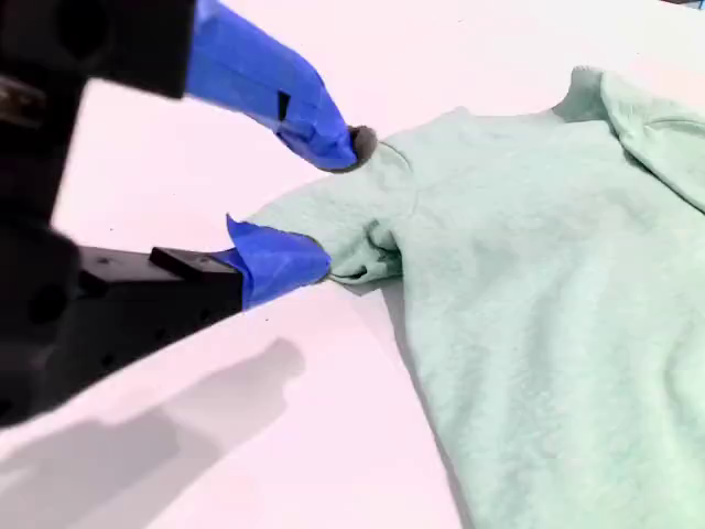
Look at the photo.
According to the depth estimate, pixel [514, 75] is 34.6 cm from the camera.
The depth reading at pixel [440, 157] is 23.5 cm.
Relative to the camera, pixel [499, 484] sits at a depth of 11.3 cm.
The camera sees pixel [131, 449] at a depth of 12.4 cm.
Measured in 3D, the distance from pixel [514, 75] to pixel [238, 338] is 29.6 cm.
